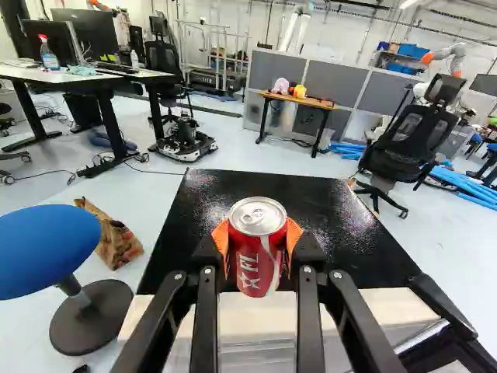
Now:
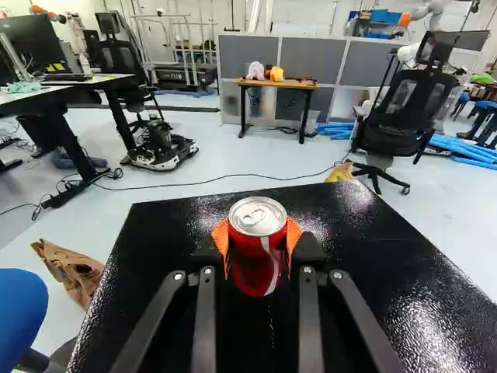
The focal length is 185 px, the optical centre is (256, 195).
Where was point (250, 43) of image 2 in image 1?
[280, 61]
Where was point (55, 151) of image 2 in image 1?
[91, 129]
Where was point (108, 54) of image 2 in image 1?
[154, 53]
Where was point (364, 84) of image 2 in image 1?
[380, 112]
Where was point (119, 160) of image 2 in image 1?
[148, 146]
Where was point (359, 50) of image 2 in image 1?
[379, 81]
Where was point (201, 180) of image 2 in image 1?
hidden
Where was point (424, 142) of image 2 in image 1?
[425, 172]
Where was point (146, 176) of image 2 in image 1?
[169, 164]
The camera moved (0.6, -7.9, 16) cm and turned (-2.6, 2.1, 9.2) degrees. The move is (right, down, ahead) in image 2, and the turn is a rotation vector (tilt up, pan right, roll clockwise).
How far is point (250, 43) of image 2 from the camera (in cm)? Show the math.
In image 1: (280, 61)
Lens distortion: small
With the camera's turn undone = (280, 61) rotated by (2.6, -2.1, -9.2) degrees = (251, 46)
Disparity in y = 46 - 43 = 3 px, too small to triangulate
Estimated depth ≈ 234.0 cm
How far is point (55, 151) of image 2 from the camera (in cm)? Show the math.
In image 1: (91, 129)
Lens distortion: too large to triangulate
Estimated depth ≈ 217.4 cm
